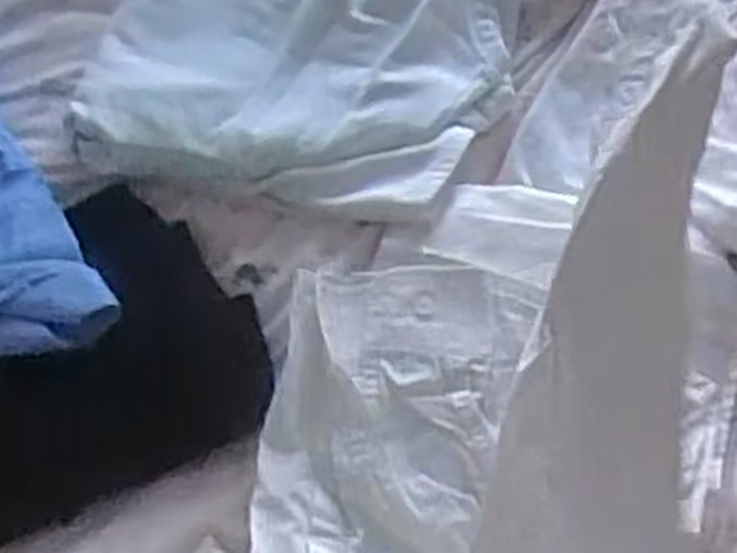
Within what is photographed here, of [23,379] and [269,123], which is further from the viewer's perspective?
[269,123]

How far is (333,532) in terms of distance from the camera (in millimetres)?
709

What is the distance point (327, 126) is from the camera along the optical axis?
2.675 ft

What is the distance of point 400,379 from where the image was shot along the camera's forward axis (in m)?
0.727

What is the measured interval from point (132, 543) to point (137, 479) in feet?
0.148

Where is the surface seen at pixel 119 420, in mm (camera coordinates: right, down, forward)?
(-166, 95, 737)

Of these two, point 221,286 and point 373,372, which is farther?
point 221,286

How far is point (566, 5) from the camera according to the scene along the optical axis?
0.913 metres

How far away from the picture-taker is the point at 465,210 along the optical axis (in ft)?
2.549

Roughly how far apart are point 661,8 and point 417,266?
0.256 metres

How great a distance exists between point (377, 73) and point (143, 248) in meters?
0.220

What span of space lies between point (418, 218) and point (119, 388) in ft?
0.778

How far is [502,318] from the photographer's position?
0.728 m

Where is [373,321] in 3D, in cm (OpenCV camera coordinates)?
(0.3, 3.0, 74.4)

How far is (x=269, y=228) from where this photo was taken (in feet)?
2.698

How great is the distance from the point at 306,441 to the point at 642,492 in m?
0.211

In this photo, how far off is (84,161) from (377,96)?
0.751 feet

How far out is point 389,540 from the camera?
2.316ft

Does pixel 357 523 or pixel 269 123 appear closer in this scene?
pixel 357 523

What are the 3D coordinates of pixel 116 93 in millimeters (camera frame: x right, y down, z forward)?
(-191, -139, 818)

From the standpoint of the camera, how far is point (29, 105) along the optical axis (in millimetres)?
885
